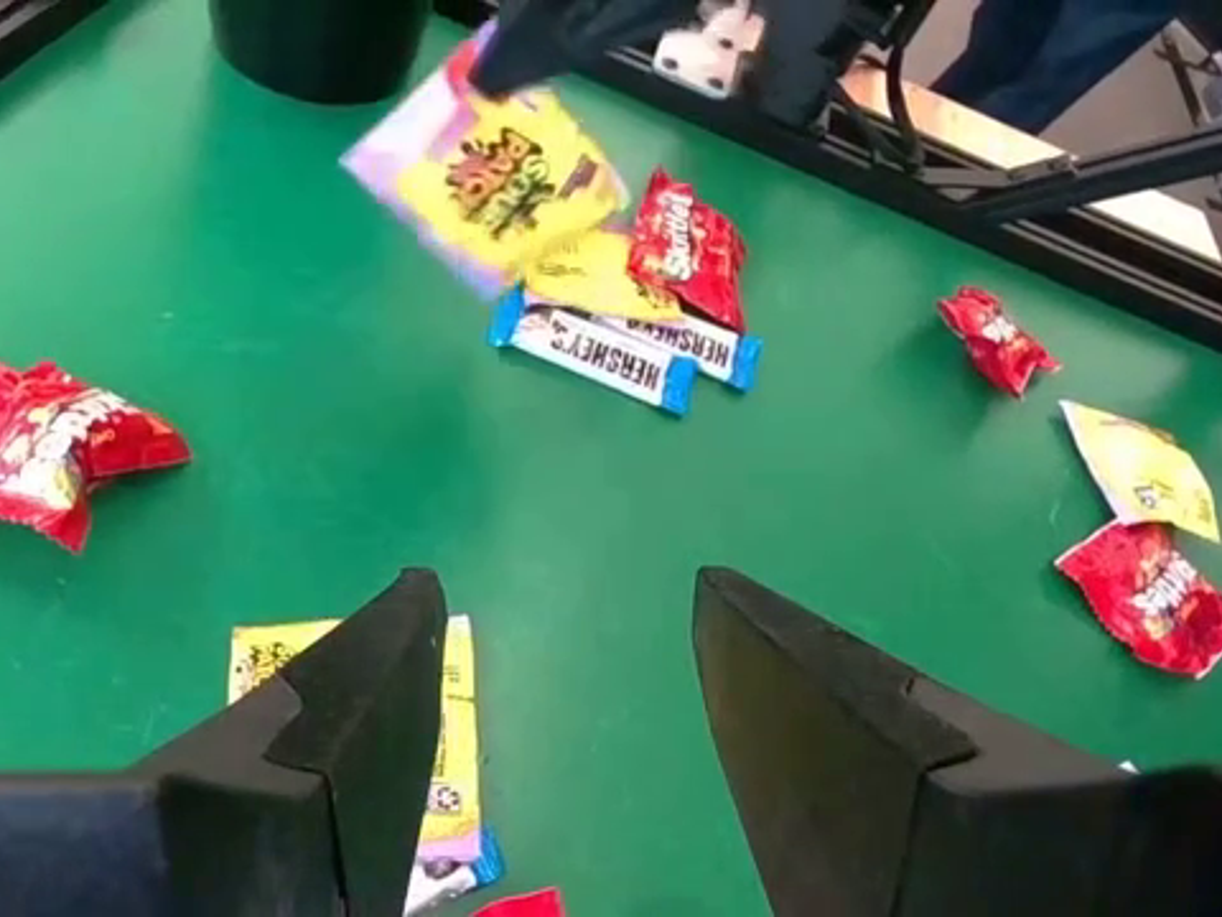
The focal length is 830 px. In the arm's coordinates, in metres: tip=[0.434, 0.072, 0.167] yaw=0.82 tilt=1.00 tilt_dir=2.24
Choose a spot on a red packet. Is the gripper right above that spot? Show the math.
Red packet: pixel (1164, 610)
Going straight down, the gripper lands at: (407, 864)
Error right in the image ~ 0.337 m
Error up in the image ~ 0.119 m
Image right, in the arm's axes = (cos(yaw), sin(yaw)) = (cos(0.82), sin(0.82)) = (0.682, 0.731)
Image up, in the arm's axes = (-sin(yaw), cos(yaw)) = (-0.731, 0.682)
Move = error right * image right + error up * image up = 0.337 * (0.682, 0.731) + 0.119 * (-0.731, 0.682) = (0.143, 0.328) m
New position = tip + move = (0.434, 0.072) + (0.143, 0.328) = (0.577, 0.400) m
Distance to move = sqrt(0.143**2 + 0.328**2) = 0.358 m
Lined up (within 0.02 m)? 0.358 >= 0.02, so no
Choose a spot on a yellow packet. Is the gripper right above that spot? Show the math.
Yellow packet: pixel (1146, 472)
Going straight down, the gripper lands at: (407, 864)
Error right in the image ~ 0.361 m
Error up in the image ~ 0.193 m
Image right, in the arm's axes = (cos(yaw), sin(yaw)) = (cos(0.82), sin(0.82)) = (0.682, 0.731)
Image up, in the arm's axes = (-sin(yaw), cos(yaw)) = (-0.731, 0.682)
Move = error right * image right + error up * image up = 0.361 * (0.682, 0.731) + 0.193 * (-0.731, 0.682) = (0.105, 0.396) m
New position = tip + move = (0.434, 0.072) + (0.105, 0.396) = (0.539, 0.468) m
Distance to move = sqrt(0.105**2 + 0.396**2) = 0.410 m
Lined up (within 0.02 m)? 0.410 >= 0.02, so no
